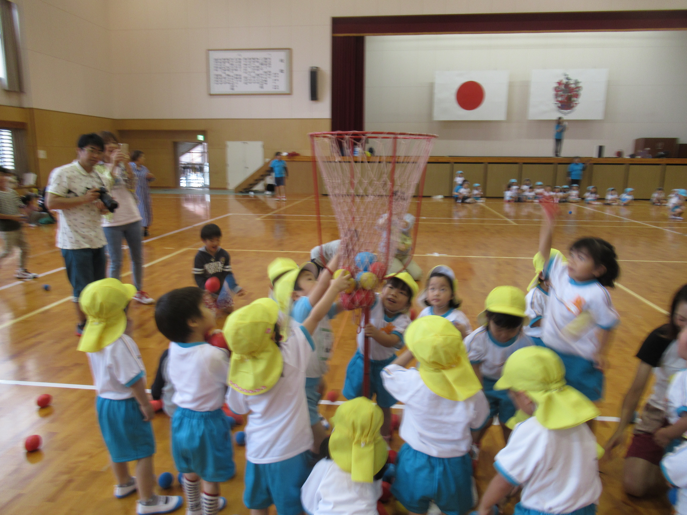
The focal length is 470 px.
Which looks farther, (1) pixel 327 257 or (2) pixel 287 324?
(1) pixel 327 257

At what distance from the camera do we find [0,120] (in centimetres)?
1327

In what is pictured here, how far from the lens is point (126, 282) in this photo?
5.63 m

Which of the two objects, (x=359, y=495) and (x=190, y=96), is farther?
(x=190, y=96)

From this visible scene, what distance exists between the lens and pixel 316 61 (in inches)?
677

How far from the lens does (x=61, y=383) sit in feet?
11.0

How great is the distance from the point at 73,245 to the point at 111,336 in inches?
85.3

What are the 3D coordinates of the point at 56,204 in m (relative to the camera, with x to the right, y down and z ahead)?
(-2.26, -0.42, 3.66)

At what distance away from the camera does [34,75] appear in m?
14.3

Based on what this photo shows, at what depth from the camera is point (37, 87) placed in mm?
14531

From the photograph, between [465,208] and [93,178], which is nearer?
[93,178]

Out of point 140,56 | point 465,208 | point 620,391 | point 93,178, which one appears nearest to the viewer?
point 620,391

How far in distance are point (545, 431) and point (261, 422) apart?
1027 mm

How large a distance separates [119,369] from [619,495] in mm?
2435

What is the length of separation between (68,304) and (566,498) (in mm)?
5125

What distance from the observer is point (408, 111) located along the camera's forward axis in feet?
62.1

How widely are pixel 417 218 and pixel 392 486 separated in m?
1.19

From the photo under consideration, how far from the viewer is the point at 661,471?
2268 mm

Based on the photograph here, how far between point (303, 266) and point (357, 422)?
1341mm

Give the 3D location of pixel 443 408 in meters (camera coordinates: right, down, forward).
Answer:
(0.38, 0.57, 1.76)

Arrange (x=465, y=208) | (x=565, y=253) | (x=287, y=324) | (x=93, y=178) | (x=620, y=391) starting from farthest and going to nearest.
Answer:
1. (x=465, y=208)
2. (x=565, y=253)
3. (x=93, y=178)
4. (x=620, y=391)
5. (x=287, y=324)

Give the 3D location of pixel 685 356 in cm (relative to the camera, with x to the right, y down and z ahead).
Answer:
(125, 36, 170)

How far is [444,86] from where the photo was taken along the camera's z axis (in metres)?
18.3
